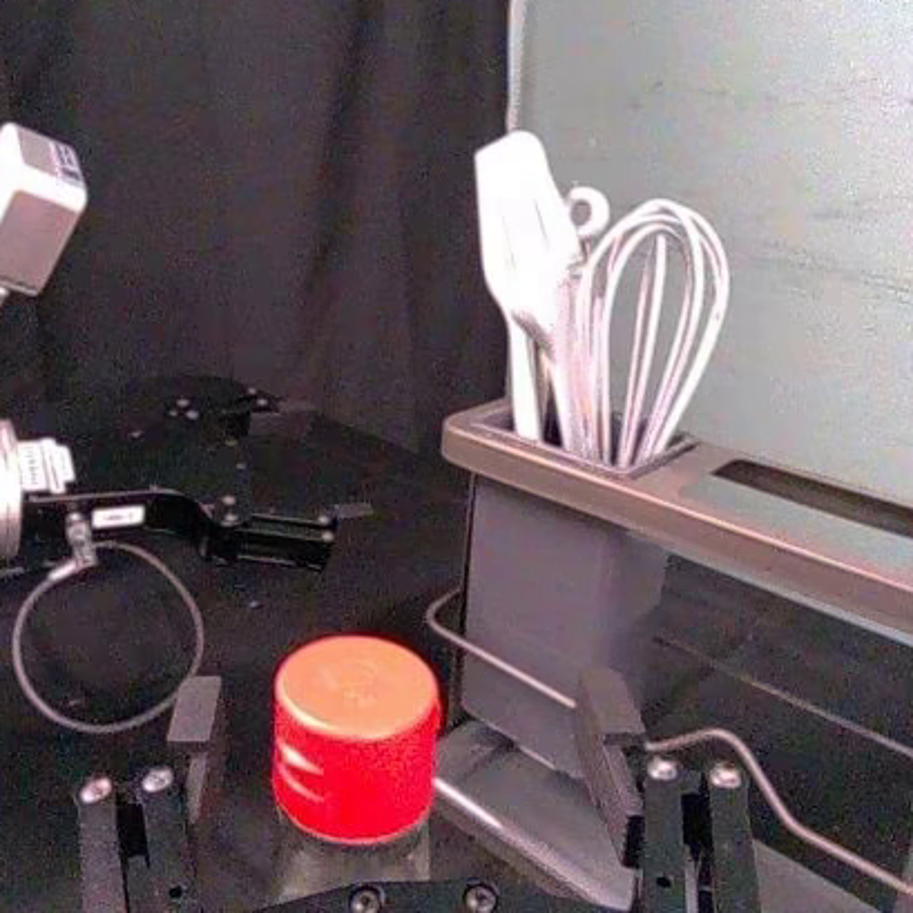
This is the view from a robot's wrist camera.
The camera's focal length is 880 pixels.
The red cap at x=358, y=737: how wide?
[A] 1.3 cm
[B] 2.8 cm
B
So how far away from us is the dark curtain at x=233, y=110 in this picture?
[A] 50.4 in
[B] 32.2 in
B
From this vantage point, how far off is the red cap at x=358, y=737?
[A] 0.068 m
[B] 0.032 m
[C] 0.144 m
C
